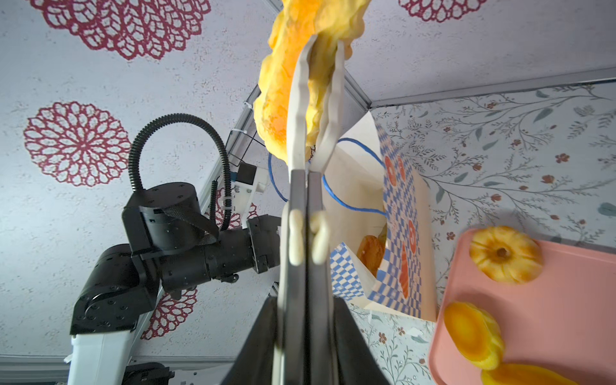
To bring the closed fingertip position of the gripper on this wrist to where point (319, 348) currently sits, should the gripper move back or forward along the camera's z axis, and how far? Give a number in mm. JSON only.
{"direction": "back", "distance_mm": 30}

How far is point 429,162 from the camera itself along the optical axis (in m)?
0.55

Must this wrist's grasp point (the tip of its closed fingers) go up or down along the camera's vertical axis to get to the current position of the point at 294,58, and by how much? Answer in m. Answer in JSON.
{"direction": "up", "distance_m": 0.121}

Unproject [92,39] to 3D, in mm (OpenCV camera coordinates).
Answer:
(-445, -287, 447)

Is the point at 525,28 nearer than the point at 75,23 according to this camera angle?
Yes

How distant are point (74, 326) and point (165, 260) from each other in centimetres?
9.5

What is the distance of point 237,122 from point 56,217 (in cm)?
44.7

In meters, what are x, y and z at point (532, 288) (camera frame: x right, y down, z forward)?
(0.351, 0.146, 0.333)

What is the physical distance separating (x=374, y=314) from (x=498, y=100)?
0.53 meters

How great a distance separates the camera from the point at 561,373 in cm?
28.5

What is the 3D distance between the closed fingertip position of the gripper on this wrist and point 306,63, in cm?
11.2

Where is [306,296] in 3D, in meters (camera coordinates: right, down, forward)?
(0.000, 0.035, 0.074)

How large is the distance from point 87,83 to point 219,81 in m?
0.27

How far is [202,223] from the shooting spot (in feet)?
0.79

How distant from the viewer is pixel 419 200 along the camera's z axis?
1.412ft

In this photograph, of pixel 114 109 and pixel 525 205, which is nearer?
pixel 525 205

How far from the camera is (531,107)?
0.43 m

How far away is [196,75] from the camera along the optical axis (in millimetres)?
555

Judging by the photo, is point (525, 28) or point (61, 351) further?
point (61, 351)

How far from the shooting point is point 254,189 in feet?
1.04

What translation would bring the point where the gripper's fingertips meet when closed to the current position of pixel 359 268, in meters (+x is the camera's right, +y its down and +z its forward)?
(0.073, 0.051, 0.194)

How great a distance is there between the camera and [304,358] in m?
0.06

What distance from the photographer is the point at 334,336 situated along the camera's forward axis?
67 mm

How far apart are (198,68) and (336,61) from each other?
1.883 ft

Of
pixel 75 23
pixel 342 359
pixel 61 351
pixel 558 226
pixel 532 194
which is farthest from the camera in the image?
pixel 61 351

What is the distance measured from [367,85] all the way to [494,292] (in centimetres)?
66.1

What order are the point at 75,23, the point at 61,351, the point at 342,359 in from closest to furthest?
1. the point at 342,359
2. the point at 75,23
3. the point at 61,351
